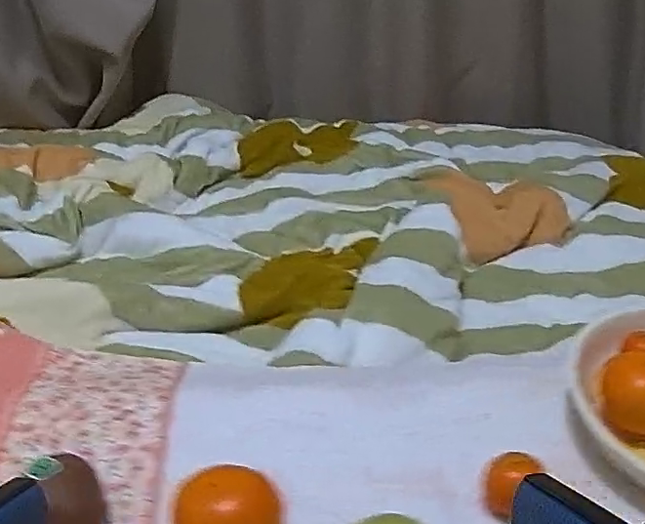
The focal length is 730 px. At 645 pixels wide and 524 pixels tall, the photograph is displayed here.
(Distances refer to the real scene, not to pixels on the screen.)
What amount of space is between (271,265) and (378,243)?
0.497 ft

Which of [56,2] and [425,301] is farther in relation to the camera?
[56,2]

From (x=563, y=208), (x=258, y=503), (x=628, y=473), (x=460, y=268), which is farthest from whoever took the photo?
(x=563, y=208)

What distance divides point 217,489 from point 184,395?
0.14 m

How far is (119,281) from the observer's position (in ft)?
2.97

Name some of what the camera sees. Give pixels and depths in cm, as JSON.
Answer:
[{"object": "brown kiwi", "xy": [74, 504], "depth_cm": 35.5}]

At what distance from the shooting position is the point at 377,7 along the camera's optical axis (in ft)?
4.84

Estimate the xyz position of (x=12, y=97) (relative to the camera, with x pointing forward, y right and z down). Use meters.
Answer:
(1.380, -0.631, -0.349)

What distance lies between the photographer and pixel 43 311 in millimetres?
832

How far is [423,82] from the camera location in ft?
5.05

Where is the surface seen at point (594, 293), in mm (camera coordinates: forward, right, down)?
(940, 369, 38)

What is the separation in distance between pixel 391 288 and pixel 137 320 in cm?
30.6

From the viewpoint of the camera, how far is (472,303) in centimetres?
93.7

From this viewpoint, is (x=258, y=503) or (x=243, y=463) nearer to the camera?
(x=258, y=503)

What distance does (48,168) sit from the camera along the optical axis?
1.14 m

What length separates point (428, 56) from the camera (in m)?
1.51

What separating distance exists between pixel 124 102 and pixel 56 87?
15.0 cm

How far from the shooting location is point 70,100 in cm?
144.6
